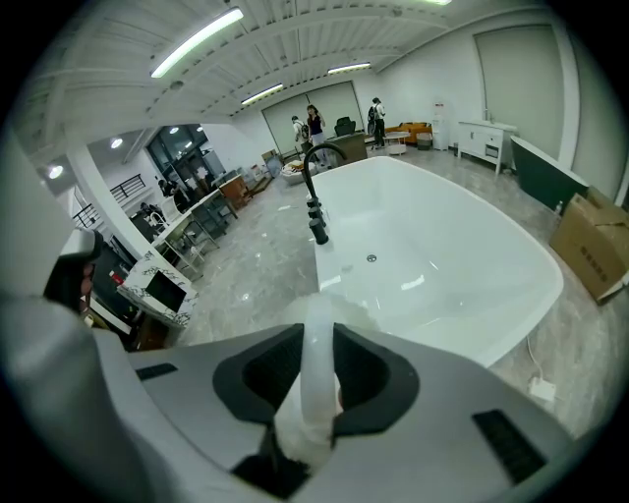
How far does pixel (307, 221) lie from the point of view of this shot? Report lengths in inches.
72.8 inches
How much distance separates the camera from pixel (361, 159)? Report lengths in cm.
189.7 centimeters
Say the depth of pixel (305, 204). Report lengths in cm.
225.4 centimeters
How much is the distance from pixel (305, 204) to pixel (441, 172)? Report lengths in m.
2.236 meters
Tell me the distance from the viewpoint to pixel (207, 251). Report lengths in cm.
239.3 centimeters
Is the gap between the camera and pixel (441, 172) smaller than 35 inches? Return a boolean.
false
